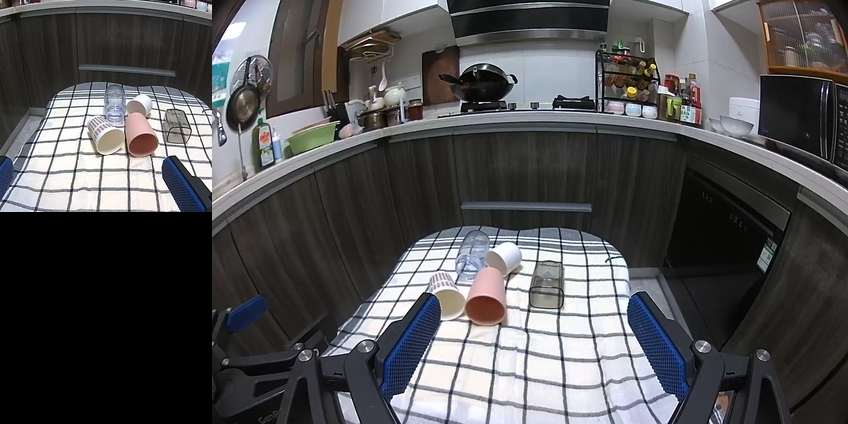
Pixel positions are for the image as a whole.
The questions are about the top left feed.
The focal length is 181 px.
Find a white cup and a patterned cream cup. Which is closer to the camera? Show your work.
White cup: at (139, 105), depth ~ 51.2 cm
Patterned cream cup: at (106, 134), depth ~ 41.0 cm
Depths: 41.0 < 51.2
Closer to the camera: patterned cream cup
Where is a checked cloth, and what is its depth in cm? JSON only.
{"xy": [90, 201], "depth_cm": 32.4}
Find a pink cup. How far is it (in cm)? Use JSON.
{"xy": [140, 134], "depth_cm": 38.8}
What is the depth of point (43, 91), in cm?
121.9
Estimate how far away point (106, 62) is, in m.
1.04
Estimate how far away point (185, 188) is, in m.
0.08
